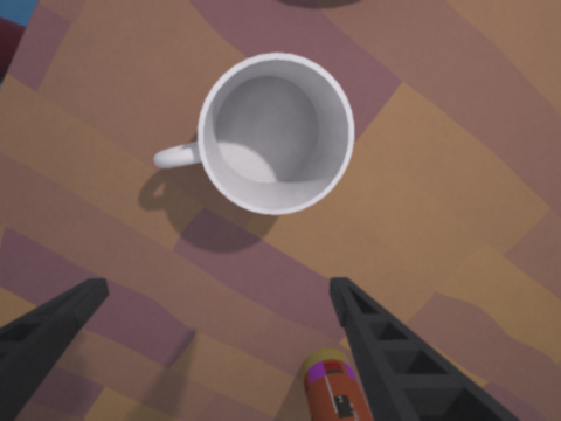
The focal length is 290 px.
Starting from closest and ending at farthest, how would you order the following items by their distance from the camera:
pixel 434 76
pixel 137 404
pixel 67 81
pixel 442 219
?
pixel 67 81 → pixel 434 76 → pixel 442 219 → pixel 137 404

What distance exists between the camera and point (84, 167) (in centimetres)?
23.5

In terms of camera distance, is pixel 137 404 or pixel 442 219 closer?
pixel 442 219

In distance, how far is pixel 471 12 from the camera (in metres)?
0.23

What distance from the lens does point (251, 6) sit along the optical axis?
21.4 cm

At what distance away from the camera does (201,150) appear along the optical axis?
6.53 inches

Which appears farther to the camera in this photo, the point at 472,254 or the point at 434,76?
the point at 472,254

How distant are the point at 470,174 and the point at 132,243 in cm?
31.4

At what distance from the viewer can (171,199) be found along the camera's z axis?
0.25 m

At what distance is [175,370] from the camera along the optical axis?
12.23 inches

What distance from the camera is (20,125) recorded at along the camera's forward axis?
0.22m

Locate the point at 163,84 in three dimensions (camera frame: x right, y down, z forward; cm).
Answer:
(-9.2, -9.8, 22.3)

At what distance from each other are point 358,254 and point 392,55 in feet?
0.57

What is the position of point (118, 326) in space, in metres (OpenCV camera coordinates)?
(-0.163, 0.117, 0.286)

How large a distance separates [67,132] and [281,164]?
0.17 metres

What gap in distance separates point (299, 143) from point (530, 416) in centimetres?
46.4

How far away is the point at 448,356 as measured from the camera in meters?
0.34
